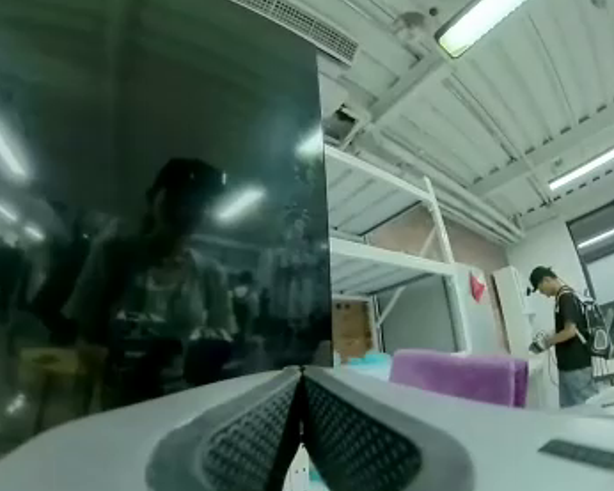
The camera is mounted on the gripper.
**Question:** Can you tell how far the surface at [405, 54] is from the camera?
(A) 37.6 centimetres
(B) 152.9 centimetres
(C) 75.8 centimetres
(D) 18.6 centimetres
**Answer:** B

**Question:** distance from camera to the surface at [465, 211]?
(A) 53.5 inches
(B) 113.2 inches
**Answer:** B

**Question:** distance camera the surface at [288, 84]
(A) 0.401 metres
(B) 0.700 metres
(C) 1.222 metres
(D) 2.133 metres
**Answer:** A

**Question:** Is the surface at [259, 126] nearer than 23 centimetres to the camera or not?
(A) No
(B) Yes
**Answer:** A

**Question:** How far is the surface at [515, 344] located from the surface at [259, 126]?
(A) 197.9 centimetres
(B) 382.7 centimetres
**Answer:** B

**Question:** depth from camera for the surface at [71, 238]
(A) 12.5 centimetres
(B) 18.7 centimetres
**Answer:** B

